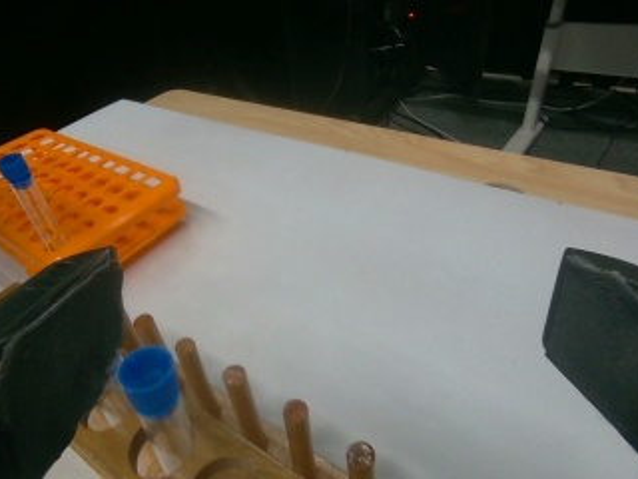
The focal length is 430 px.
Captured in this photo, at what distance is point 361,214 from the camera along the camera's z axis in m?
0.38

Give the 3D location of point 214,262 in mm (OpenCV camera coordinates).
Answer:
(-85, 18, 344)

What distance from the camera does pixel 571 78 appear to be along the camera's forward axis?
1930 mm

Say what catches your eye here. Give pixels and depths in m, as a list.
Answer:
- capped tube (156, 400): 0.123 m

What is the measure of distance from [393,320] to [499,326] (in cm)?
6.4

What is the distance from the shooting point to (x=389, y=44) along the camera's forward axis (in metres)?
1.82

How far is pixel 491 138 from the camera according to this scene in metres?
1.70

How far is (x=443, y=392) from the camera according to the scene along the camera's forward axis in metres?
0.25

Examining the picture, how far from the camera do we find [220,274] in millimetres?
332

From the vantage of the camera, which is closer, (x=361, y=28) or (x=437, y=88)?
(x=361, y=28)

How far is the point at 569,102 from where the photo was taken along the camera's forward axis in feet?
6.00

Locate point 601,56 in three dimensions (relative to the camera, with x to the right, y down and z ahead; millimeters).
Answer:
(887, -577, 1428)

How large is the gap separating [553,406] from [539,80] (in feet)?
5.12

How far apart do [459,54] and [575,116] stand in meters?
0.52

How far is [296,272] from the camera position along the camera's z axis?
32.9 cm

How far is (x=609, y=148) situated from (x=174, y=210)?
1.69m

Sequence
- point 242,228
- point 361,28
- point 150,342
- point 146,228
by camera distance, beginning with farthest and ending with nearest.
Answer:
point 361,28 → point 242,228 → point 146,228 → point 150,342

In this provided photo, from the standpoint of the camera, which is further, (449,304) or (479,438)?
(449,304)
